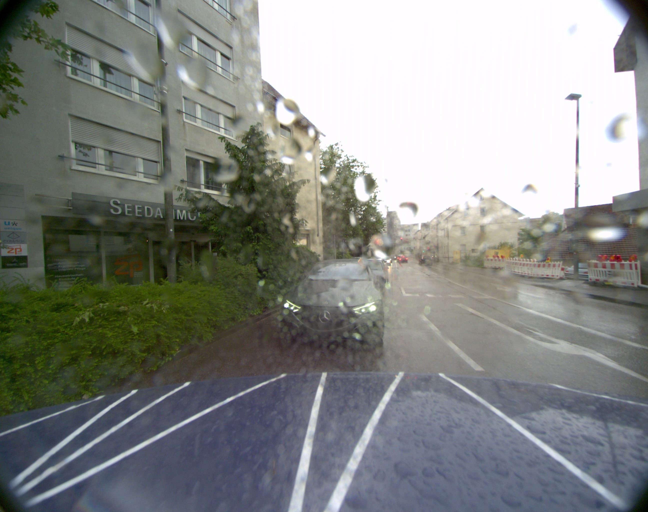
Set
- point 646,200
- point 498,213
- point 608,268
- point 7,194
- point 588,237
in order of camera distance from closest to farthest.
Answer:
point 7,194, point 646,200, point 608,268, point 588,237, point 498,213

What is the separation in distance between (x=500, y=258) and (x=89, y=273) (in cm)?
2887

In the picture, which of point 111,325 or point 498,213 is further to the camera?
point 498,213

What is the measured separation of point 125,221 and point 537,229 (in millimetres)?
87178

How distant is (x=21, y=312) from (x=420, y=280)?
16113mm

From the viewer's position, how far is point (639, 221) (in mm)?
9100

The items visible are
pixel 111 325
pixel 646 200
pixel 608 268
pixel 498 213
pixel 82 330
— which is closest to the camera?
pixel 82 330

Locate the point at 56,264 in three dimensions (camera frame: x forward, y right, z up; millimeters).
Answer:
(8108, -9566, -229)

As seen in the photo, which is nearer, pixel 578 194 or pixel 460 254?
pixel 578 194

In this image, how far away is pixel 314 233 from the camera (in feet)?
58.7

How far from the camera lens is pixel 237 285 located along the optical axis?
5.38 metres

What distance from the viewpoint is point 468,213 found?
36.7 m

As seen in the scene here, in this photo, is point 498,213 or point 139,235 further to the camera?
point 498,213

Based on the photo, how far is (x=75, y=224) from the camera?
265 inches

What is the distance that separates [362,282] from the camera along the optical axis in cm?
580

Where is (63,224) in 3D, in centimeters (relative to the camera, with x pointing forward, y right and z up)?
(788, -905, 116)

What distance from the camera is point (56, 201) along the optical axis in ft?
20.7

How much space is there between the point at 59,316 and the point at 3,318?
42 centimetres

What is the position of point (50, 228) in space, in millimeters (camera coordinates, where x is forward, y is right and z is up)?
(7658, -9244, 1008)

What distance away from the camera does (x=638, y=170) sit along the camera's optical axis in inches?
358

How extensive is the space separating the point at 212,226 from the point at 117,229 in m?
5.37

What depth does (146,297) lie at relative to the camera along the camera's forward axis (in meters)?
3.94

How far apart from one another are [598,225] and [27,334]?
5443cm
